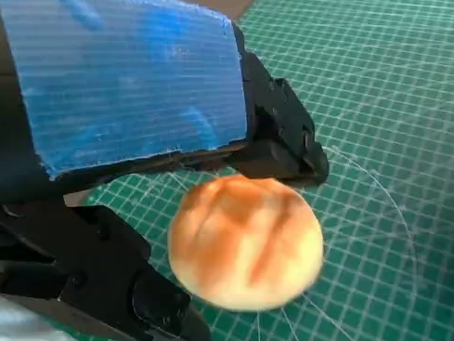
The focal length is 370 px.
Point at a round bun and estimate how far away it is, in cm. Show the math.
Pixel: (245, 237)
Edges: (168, 242), (322, 242)
Apparent span = 322 - 168 = 154 px
Real span ≈ 7.2 cm
Depth = focal length × real span / apparent span = 370 × 7.2 / 154 = 17.3 cm
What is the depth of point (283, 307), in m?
0.188
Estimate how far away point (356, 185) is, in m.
0.223
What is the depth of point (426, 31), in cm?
29.4
